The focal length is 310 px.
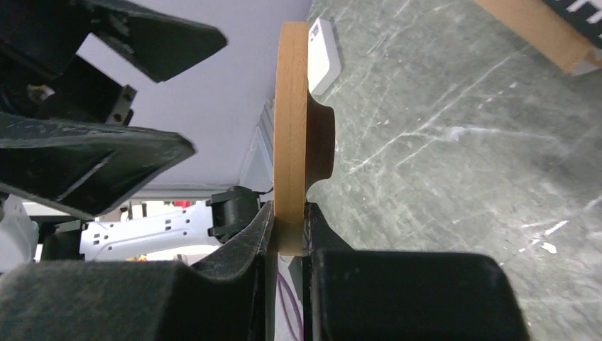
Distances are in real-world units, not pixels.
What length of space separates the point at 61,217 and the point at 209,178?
40.0cm

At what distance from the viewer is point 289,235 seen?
11.8 cm

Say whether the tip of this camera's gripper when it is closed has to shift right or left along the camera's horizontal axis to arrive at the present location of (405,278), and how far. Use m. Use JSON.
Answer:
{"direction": "right", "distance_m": 0.016}

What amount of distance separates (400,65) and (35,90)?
1.090 feet

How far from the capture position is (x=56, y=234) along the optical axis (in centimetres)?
44.1

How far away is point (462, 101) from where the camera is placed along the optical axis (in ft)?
0.944

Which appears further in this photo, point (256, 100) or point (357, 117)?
point (256, 100)

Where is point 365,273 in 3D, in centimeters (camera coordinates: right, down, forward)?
(0.6, 1.1, 3.2)

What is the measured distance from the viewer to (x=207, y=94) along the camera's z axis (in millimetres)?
647

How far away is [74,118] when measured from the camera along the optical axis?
0.188 m

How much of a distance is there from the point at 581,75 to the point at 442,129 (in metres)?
0.112

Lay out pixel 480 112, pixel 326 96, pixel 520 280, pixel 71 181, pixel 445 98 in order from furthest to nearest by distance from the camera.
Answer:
1. pixel 326 96
2. pixel 445 98
3. pixel 480 112
4. pixel 520 280
5. pixel 71 181

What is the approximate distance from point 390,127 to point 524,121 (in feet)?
0.485

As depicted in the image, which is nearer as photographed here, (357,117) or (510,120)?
(510,120)

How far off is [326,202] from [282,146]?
1.235 ft

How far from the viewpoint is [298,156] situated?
111 millimetres

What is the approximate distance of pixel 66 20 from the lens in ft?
0.623

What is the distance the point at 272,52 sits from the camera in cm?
62.1

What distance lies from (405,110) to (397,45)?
8.1cm

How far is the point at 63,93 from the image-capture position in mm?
189

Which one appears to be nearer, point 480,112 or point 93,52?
point 480,112

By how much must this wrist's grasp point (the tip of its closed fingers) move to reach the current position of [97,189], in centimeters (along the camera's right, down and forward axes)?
(-11.2, -0.7, 2.3)

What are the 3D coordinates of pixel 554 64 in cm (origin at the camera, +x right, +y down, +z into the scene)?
(18.2, -7.7, 22.4)

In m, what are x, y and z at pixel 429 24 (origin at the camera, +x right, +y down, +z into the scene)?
(0.130, -0.153, 0.325)

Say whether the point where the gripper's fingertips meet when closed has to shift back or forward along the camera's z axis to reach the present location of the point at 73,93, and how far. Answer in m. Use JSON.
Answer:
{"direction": "forward", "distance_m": 0.044}

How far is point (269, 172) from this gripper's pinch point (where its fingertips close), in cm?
53.3

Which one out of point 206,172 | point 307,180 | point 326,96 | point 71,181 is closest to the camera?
point 307,180
